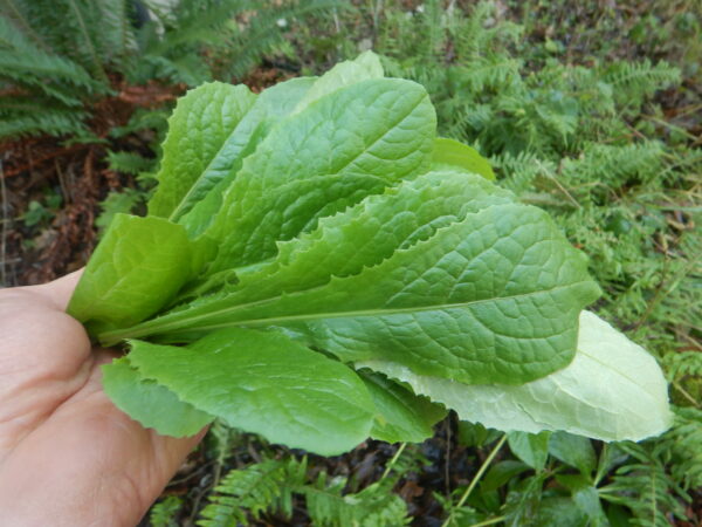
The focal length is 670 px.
- Does the bunch of green leaves located at (350, 282) fit in 10cm of space side to side?
= no
- Okay, and how long is the large green leaf located at (434, 303)? Use centimetres. A rough figure will do. Leave out the unit.
= 17
- Quick question, how long is the leaf midrib located at (318, 315)? Use centimetres. A rough figure will do. Leave out the unit.
= 19
- Depth of the bunch of green leaves located at (350, 282) from the viewer? Use centimetres. A rough figure will do. Leave out the unit.
= 24
